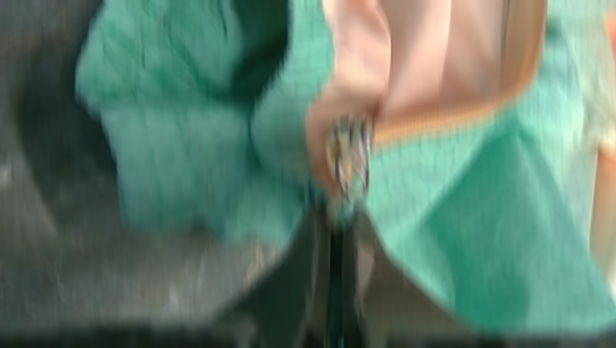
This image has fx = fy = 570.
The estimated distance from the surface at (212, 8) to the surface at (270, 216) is 2.5 in.
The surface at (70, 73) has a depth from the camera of 6.4 in.
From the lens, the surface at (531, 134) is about 10.6 in away.
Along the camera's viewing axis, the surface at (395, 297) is 3.5 in out.
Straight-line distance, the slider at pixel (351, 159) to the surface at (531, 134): 6.6 in.
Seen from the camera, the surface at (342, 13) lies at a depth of 7.5 in.
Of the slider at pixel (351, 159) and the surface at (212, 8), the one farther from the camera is the surface at (212, 8).
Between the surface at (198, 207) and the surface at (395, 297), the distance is 3.0 in.
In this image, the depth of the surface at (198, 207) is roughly 5.9 in.
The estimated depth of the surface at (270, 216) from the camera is 6.6 in.
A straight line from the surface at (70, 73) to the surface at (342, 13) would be 3.4 in long.
